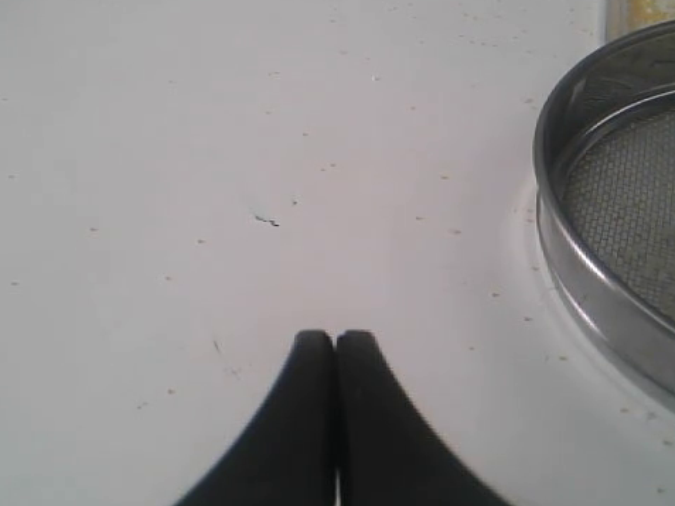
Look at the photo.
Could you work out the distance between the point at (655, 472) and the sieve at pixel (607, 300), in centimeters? ~5.6 centimeters
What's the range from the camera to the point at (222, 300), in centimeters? ~29.9 centimeters
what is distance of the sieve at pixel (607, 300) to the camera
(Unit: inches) ~9.3 inches
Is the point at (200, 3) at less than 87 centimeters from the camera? yes
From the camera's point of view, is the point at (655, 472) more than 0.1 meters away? yes
